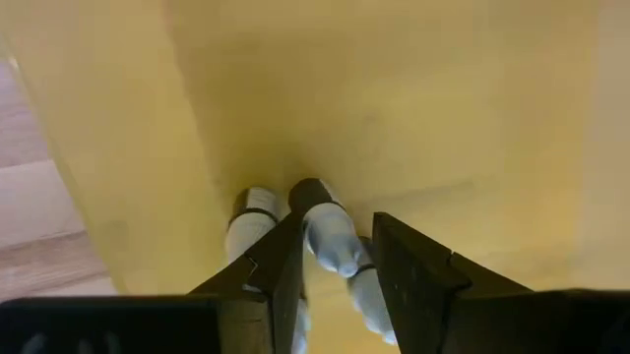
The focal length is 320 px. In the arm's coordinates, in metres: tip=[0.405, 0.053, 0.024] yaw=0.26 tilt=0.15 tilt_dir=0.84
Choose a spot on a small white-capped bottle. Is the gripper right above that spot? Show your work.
Small white-capped bottle: pixel (327, 234)
Spot straight below the gripper: (344, 230)
Error right in the picture ~ -0.007 m
Error up in the picture ~ 0.001 m
Picture right, in the arm's axes = (cos(yaw), sin(yaw)) = (cos(0.26), sin(0.26)) = (0.966, 0.257)
Picture up, in the arm's axes = (-sin(yaw), cos(yaw)) = (-0.257, 0.966)
Move = error right * picture right + error up * picture up = -0.007 * (0.966, 0.257) + 0.001 * (-0.257, 0.966) = (-0.007, -0.001) m
New position = tip + move = (0.405, 0.053) + (-0.007, -0.001) = (0.398, 0.052) m
Distance to move = sqrt((-0.007)**2 + (-0.001)**2) = 0.007 m
Lined up (within 0.02 m)? 0.007 < 0.02, so yes
